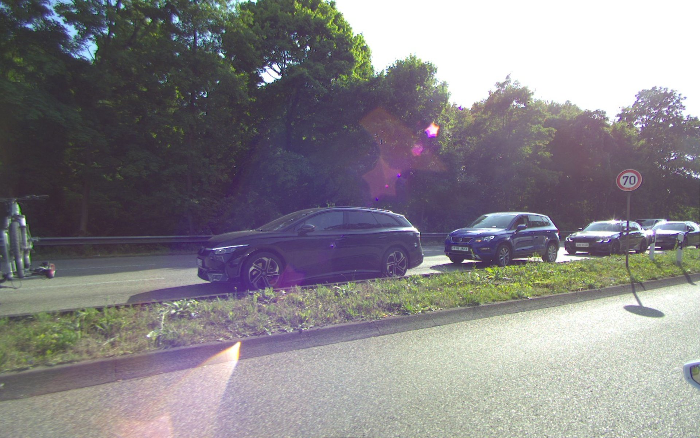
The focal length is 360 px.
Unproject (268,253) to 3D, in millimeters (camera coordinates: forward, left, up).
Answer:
(6256, 1463, -540)

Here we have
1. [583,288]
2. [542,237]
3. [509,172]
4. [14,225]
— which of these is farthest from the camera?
[509,172]

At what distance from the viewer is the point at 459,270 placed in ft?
26.0

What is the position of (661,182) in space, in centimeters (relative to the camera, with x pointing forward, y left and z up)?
(5009, -4317, 522)

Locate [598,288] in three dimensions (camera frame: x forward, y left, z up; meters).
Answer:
(7.89, -5.40, -1.41)

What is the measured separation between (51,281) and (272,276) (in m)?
4.88

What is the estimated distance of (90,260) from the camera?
39.1 ft

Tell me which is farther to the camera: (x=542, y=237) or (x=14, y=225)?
(x=542, y=237)

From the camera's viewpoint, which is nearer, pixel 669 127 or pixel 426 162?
pixel 426 162

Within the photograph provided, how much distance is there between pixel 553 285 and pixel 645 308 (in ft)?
4.97

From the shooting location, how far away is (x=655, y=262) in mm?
10974

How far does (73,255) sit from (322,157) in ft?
46.6

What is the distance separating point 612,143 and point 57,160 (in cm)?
4773

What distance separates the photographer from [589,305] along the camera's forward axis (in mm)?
6746

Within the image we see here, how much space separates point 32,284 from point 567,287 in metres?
10.7

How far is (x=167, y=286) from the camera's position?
22.2 feet

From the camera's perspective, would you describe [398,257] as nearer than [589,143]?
Yes

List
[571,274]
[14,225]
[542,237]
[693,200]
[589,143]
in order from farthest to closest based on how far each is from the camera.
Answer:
[693,200], [589,143], [542,237], [571,274], [14,225]

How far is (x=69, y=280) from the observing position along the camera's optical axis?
24.3ft

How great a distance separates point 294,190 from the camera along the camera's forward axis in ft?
83.4

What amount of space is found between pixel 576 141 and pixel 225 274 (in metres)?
48.4

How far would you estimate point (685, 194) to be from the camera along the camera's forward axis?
56521mm

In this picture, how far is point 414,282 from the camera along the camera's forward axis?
22.3 feet
